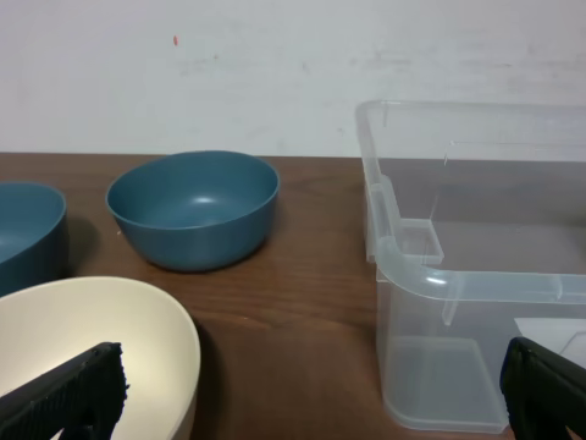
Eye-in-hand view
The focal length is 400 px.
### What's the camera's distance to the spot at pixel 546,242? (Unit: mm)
400 mm.

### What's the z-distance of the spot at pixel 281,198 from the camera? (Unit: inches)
19.6 in.

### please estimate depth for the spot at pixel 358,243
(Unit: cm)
41.4 cm.

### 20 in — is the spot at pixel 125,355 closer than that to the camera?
Yes.

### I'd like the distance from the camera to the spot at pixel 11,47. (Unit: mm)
562 mm.

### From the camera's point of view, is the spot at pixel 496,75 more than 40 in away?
No.

